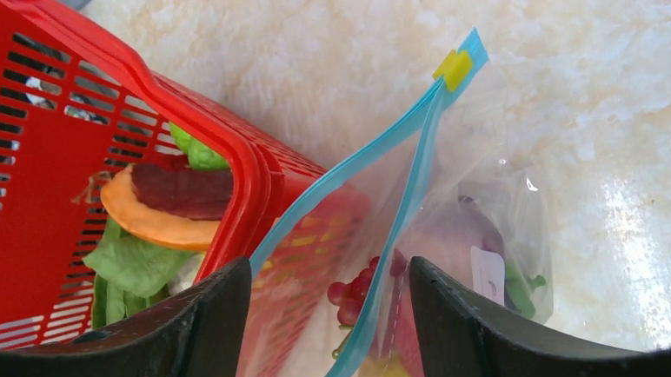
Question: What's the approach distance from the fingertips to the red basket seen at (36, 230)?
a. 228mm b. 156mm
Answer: b

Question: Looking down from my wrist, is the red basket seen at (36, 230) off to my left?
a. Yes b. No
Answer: a

